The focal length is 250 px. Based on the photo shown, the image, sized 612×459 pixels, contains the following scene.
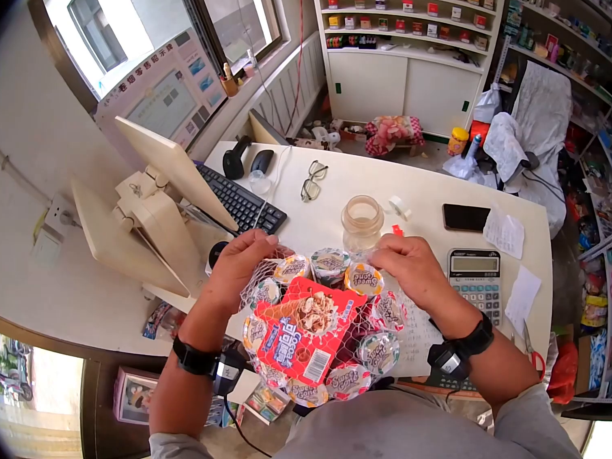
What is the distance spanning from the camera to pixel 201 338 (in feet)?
0.941

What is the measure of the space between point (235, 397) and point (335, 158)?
144.5 centimetres

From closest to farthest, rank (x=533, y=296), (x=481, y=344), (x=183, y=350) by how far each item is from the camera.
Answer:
(x=481, y=344)
(x=183, y=350)
(x=533, y=296)

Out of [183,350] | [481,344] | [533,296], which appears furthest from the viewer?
[533,296]

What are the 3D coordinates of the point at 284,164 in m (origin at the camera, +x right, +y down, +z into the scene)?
(-0.067, -0.203, 0.765)

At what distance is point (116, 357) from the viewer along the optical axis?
2.329 ft

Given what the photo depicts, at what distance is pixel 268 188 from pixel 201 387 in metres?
0.568

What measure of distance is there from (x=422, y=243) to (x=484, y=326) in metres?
0.141

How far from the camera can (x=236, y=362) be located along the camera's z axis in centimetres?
28.9

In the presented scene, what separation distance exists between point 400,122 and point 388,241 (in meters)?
1.760

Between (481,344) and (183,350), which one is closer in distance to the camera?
(481,344)

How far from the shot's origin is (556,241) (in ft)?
4.040

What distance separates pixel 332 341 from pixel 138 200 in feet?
1.481

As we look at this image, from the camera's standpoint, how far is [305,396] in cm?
23.2

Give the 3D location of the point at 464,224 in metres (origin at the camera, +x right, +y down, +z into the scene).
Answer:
(0.411, -0.015, 0.559)

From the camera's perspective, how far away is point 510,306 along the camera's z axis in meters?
0.443

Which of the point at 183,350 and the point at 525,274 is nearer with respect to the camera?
the point at 183,350

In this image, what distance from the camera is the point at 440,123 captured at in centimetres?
179.1

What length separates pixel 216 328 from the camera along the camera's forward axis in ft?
1.002

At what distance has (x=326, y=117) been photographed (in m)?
2.236

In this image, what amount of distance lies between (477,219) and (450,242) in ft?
0.372

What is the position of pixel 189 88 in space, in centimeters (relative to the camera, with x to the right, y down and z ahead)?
(-51.5, -60.9, 87.4)

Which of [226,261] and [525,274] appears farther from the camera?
[525,274]
